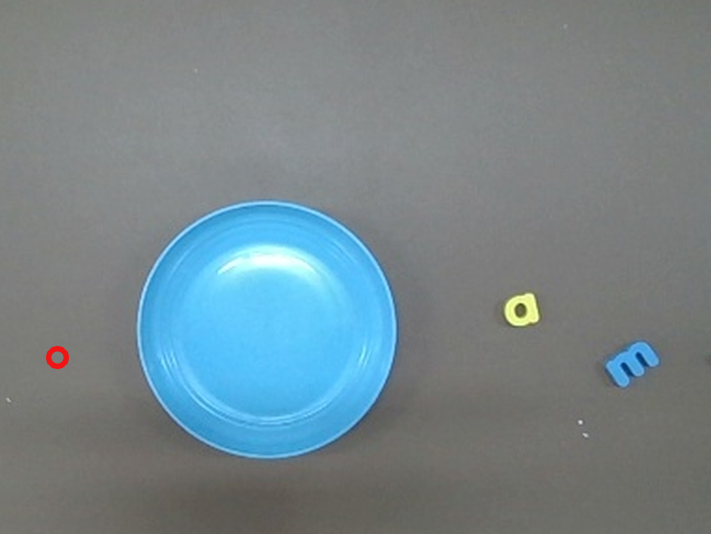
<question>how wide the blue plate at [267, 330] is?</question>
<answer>approximately 199 mm</answer>
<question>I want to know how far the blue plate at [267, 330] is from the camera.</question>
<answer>approximately 569 mm</answer>
